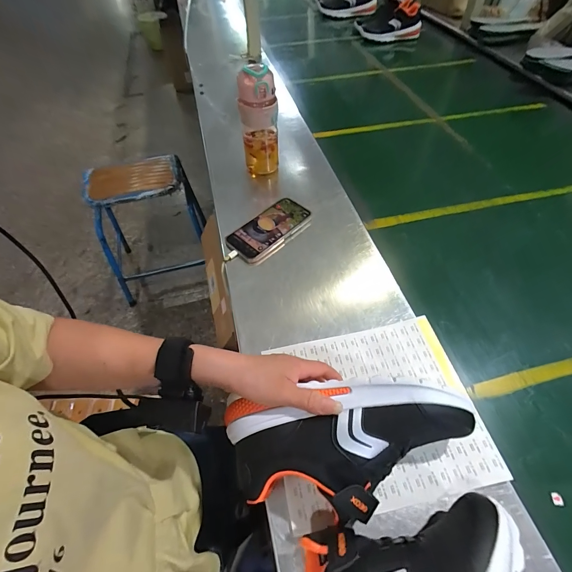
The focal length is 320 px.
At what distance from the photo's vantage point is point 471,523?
0.277 metres

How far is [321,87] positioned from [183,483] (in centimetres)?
108.7

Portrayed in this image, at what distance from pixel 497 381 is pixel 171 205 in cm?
151.7

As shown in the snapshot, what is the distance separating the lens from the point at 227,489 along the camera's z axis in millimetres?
454

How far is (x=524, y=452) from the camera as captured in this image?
39.2 centimetres

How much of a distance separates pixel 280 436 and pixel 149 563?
0.148 meters

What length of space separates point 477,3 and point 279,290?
1.295 m

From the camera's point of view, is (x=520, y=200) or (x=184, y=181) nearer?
(x=520, y=200)

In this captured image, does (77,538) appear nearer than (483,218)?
Yes

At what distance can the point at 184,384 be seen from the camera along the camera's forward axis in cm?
32.3

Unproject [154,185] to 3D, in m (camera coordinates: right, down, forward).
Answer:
(-0.425, -0.324, 1.019)

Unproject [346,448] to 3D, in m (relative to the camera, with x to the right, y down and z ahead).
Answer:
(0.058, 0.154, 0.300)

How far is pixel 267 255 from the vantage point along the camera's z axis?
1.824 feet

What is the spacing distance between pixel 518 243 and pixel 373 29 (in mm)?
1069

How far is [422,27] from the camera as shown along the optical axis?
117.2 centimetres

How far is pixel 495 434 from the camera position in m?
0.396

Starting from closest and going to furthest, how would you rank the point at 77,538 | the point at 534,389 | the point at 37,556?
the point at 37,556 < the point at 77,538 < the point at 534,389

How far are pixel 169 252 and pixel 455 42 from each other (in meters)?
1.372

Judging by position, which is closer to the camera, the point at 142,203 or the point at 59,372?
the point at 59,372

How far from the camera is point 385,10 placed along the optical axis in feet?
3.791

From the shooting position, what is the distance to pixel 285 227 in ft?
1.918

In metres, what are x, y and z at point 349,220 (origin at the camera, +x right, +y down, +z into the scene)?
(0.120, -0.125, 0.596)

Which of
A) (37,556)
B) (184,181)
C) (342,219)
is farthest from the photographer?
(184,181)
